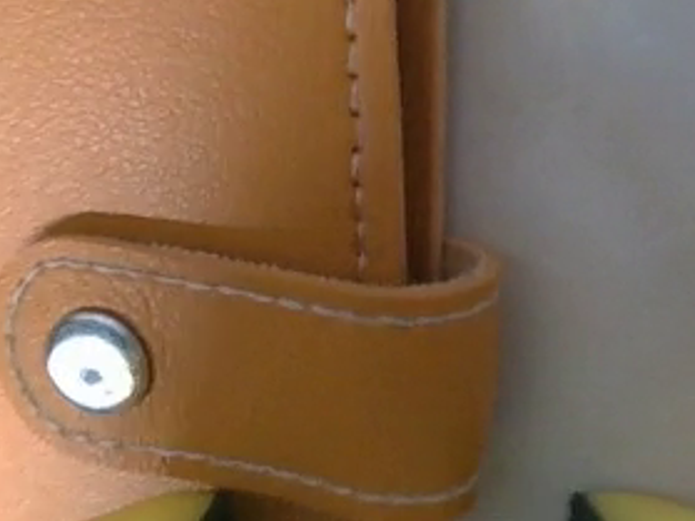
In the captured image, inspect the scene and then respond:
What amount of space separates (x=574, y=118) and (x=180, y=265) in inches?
1.38

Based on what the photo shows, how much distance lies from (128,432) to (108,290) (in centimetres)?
1.4

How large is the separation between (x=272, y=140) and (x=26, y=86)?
0.074 ft

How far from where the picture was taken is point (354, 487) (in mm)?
85

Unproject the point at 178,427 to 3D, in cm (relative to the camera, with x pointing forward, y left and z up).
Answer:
(8.9, 1.5, -1.4)

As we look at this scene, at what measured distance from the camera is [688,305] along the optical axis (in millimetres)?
82

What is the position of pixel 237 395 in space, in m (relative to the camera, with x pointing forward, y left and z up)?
(0.085, 0.009, -0.011)

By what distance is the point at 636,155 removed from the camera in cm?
8.0

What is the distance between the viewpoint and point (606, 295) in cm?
8.5

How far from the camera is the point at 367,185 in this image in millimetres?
78

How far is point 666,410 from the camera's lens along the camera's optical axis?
87 mm

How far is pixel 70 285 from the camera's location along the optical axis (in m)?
0.09

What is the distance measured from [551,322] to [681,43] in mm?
28

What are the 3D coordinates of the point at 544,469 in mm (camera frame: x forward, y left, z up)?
(95, -19, -20)

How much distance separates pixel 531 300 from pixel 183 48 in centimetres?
3.8

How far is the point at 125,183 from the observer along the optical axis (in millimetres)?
85

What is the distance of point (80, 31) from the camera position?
0.08 meters
